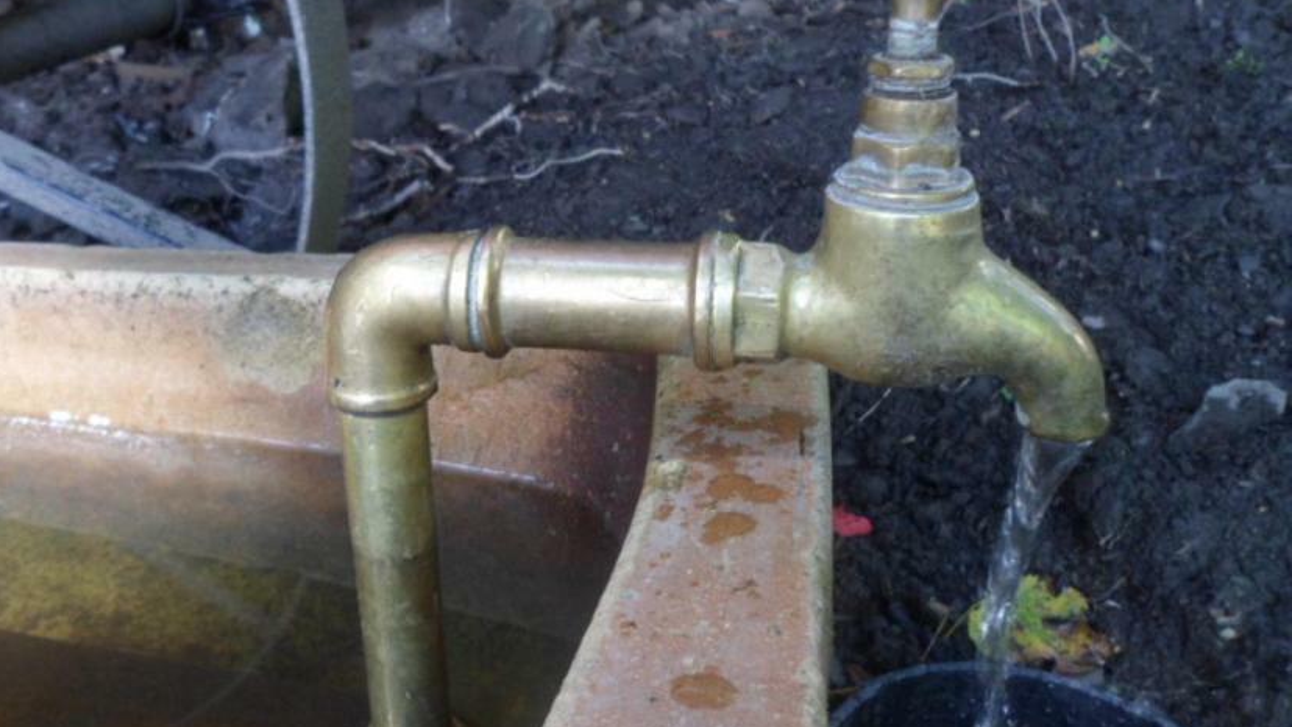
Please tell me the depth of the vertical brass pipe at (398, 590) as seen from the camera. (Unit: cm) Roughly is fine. ~59 centimeters
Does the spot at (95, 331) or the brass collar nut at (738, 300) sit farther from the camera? The spot at (95, 331)
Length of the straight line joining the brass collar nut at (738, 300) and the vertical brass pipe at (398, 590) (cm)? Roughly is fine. ~12 centimeters
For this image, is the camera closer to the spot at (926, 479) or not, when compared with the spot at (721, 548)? No
